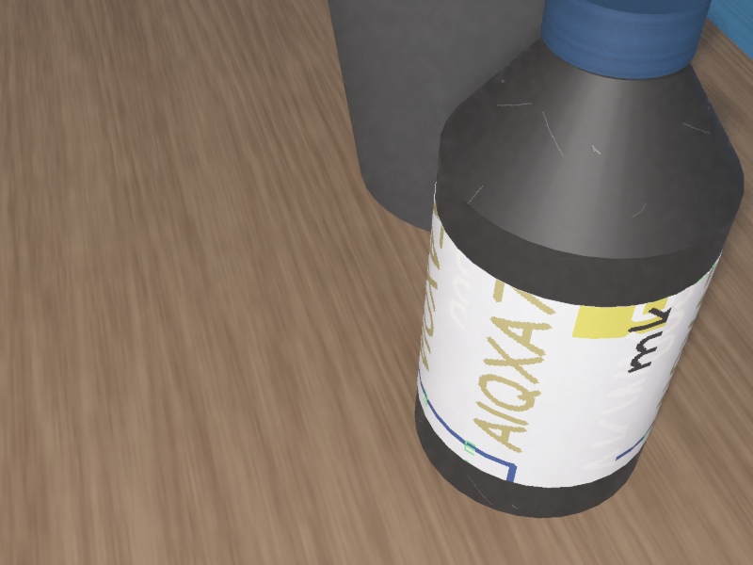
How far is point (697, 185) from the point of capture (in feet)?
0.591

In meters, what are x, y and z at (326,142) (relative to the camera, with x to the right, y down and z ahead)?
(-0.020, -0.054, 0.359)

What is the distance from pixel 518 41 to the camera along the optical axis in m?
0.251

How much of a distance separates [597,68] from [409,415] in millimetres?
129

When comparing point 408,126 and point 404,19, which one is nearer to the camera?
point 404,19

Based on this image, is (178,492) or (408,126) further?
(408,126)

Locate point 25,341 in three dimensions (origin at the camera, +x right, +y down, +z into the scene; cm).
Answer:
(-10.8, 1.8, 28.3)

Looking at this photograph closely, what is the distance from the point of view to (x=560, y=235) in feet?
0.585

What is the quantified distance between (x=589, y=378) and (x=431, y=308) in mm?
42

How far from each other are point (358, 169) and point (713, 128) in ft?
0.588

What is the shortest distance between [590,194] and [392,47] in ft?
0.362

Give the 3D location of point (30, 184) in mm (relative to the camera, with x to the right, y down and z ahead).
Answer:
(-126, -36, 337)

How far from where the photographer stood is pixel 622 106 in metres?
0.173

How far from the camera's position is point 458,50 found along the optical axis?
256 mm

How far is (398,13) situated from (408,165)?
5.9 centimetres

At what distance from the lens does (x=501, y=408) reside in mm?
217

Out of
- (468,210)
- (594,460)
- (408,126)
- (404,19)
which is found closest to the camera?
(468,210)

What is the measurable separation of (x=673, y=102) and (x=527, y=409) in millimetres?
77

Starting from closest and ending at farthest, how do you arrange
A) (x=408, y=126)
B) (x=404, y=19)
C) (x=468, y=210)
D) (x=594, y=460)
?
(x=468, y=210)
(x=594, y=460)
(x=404, y=19)
(x=408, y=126)

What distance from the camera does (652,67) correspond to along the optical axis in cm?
16.8

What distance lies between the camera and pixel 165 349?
0.283 meters

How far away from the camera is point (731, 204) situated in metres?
0.187
